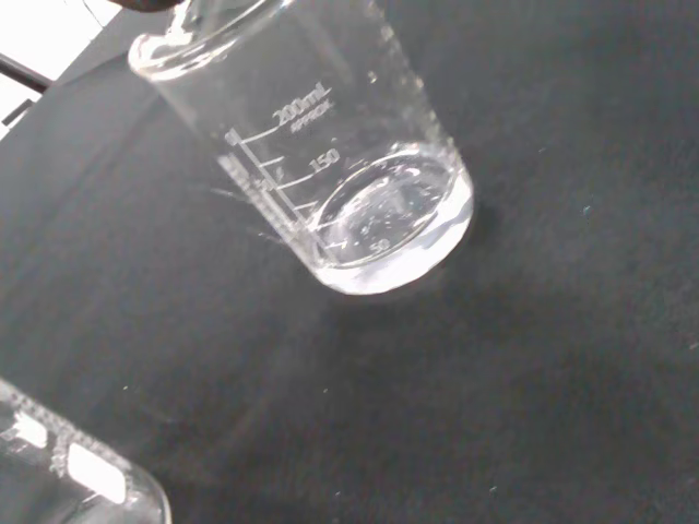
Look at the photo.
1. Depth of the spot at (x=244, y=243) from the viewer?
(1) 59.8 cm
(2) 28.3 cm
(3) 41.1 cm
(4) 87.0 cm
(2)
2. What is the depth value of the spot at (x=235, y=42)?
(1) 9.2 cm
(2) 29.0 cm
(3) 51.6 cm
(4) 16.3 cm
(4)
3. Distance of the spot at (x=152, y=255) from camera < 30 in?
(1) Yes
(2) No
(1)
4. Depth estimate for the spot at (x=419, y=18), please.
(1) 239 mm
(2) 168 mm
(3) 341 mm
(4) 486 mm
(3)
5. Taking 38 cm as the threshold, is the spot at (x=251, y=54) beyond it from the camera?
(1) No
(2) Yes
(1)
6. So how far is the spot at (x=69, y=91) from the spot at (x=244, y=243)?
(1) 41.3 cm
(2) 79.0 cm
(1)
